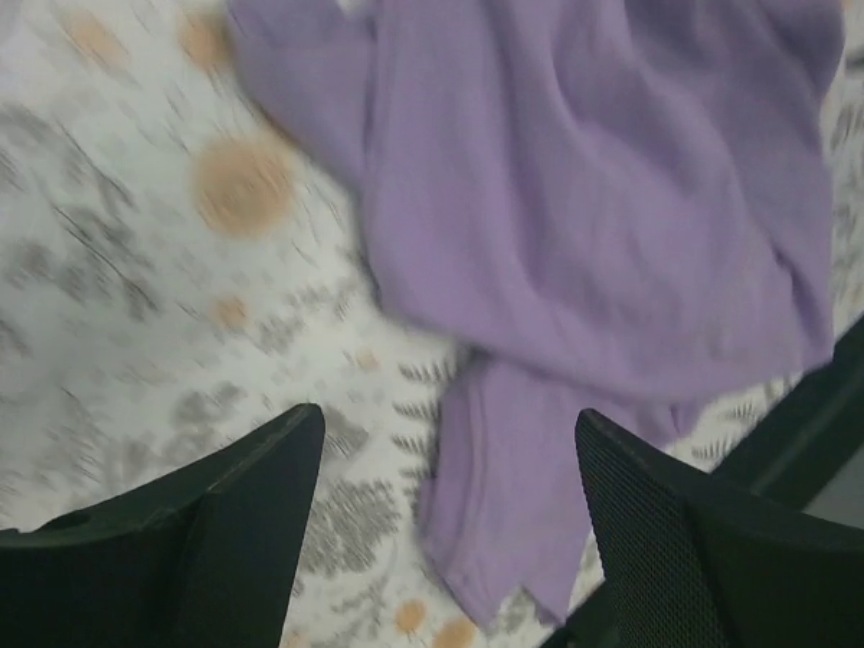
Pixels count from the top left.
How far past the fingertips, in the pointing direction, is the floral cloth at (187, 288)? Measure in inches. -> 3.4 inches
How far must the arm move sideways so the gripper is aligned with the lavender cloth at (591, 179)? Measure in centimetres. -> right 6.4 centimetres
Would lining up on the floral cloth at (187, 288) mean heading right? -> no
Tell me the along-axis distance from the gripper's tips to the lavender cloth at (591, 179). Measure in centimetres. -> 13.9 centimetres
